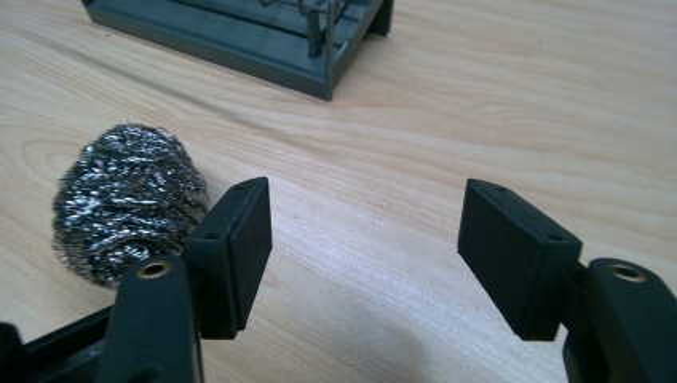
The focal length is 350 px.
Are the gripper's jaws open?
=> Yes, the jaws are apart with an empty gap between them.
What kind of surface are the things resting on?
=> They are on a light surface with a wood-grain pattern.
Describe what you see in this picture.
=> A shiny ball of metal scouring wool sits on a pale wood-grain surface, at the left. A dark rack or tray is partly visible along the top edge. The two black jaws of a gripper reach in from the lower left and lower right, with nothing held between them.
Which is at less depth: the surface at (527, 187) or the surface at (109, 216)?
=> The surface at (109, 216).
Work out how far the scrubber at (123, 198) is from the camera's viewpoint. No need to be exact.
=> Around 11 centimeters.
